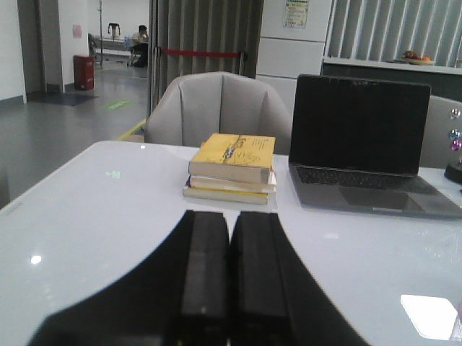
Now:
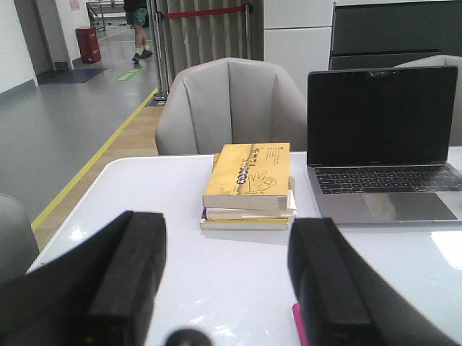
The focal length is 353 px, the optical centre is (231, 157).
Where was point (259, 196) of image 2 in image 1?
[243, 167]
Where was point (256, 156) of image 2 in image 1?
[243, 142]
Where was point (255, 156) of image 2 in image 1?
[241, 142]
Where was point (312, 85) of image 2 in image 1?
[300, 87]
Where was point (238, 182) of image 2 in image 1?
[224, 156]
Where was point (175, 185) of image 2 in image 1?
[161, 164]
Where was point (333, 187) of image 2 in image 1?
[312, 179]
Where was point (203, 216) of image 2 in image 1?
[186, 184]
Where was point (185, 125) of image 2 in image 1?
[175, 126]
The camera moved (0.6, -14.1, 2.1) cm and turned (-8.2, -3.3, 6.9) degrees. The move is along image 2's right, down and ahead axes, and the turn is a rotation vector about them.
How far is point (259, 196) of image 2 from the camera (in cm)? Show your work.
In image 1: (243, 167)
Lens distortion: small
With the camera's turn undone = (243, 167) rotated by (8.2, 3.3, -6.9) degrees = (262, 114)
Shift in y = 114 - 196 = -82 px
Pixels from centre = 114 - 157 = -43 px
Depth = (focal length * move down - pixels from centre * move ahead) / shift = (353 * (-14.1) - (-43) * 2.1) / (-82) = (-4977.3 - (-90.3)) / (-82) = -4887 / (-82) = 59.6 cm
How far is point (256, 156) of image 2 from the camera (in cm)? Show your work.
In image 1: (243, 142)
Lens distortion: small
With the camera's turn undone = (243, 142) rotated by (8.2, 3.3, -6.9) degrees = (259, 88)
Shift in y = 88 - 156 = -68 px
Pixels from centre = 88 - 157 = -69 px
Depth = (focal length * move down - pixels from centre * move ahead) / shift = (353 * (-14.1) - (-69) * 2.1) / (-68) = (-4977.3 - (-144.9)) / (-68) = -4832.4 / (-68) = 71.1 cm
